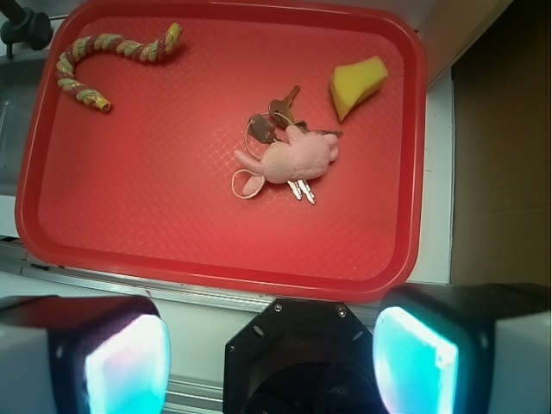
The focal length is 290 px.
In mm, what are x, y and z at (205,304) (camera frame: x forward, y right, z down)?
(301, -60, 100)

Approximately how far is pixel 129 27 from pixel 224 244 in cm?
29.4

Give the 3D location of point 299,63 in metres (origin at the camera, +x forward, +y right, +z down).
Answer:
(0.321, 0.043, -0.169)

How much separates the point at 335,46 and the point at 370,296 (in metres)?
0.280

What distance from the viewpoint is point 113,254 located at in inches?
12.04

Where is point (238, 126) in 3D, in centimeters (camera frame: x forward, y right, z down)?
(31.6, -2.6, -9.5)

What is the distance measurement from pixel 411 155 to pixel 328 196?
0.319 feet

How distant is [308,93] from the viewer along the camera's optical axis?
1.039ft

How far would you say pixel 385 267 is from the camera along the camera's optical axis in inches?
11.68

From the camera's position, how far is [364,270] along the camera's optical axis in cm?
29.7

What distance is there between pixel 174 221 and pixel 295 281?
0.472ft

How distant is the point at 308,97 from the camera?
1.038ft

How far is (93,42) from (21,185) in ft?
0.623

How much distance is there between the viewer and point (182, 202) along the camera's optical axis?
31.1cm

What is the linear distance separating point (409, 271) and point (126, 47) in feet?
1.318

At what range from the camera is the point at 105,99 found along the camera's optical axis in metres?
0.317

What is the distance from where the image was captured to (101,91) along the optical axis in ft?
1.071

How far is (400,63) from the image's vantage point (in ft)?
1.039
